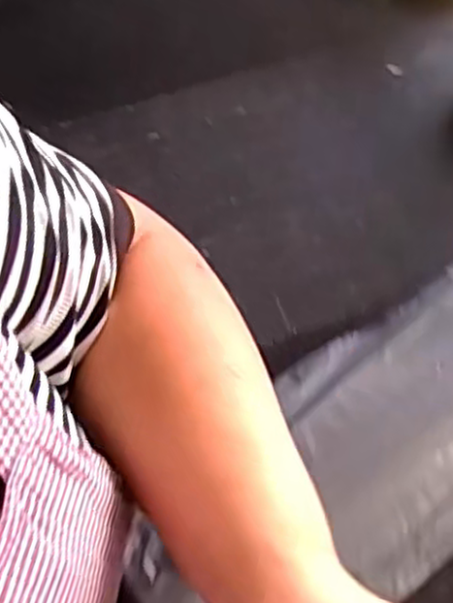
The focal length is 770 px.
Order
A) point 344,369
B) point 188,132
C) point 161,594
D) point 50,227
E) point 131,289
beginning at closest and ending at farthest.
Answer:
point 50,227 → point 131,289 → point 161,594 → point 344,369 → point 188,132

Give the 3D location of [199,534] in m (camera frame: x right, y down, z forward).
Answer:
(-0.012, 0.097, 0.330)

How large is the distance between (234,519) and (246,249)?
0.327 m

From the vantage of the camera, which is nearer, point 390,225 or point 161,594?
point 161,594

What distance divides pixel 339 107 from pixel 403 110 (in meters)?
0.057

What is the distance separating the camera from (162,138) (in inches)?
25.68

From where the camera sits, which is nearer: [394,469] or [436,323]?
[394,469]

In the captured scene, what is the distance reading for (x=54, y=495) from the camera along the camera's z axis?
305 millimetres

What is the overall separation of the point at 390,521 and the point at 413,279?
0.194m

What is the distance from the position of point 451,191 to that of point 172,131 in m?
0.239

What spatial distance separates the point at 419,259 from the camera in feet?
1.983

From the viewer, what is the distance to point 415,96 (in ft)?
2.227

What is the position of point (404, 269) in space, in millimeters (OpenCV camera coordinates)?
(136, -26, 596)

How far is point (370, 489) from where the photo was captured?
46.9 centimetres

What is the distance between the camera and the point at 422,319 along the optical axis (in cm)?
53.5

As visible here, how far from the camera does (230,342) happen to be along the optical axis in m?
0.383

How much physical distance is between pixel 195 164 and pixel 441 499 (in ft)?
1.080

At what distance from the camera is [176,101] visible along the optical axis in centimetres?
67.0

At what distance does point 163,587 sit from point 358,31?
1.698 ft

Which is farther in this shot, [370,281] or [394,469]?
[370,281]

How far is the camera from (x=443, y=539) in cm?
47.9

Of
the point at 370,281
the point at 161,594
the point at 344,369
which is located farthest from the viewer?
the point at 370,281

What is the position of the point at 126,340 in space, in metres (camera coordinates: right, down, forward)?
(-0.049, 0.019, 0.379)
